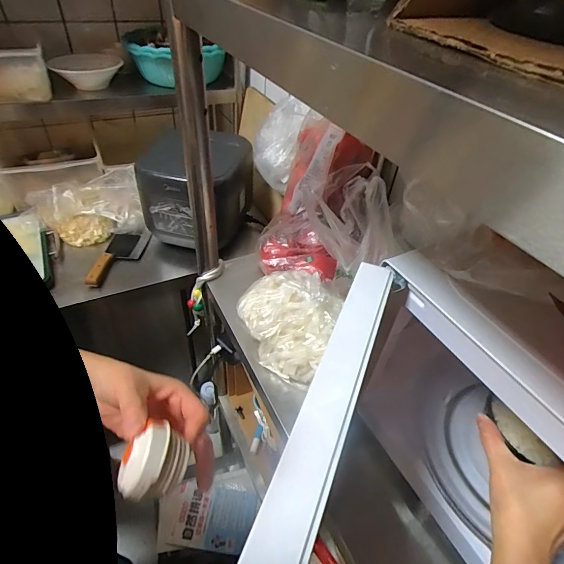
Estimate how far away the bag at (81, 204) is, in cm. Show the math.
Edge pixels: (28, 203), (135, 177)
Real size ≈ 31.0 cm
Size in pixels = √((135 - 28)² + (203 - 177)²) = 110 px
Focal length ≈ 370 px
Depth = focal length × real size / size in pixels = 370 × 31.0 / 110 = 104.3 cm
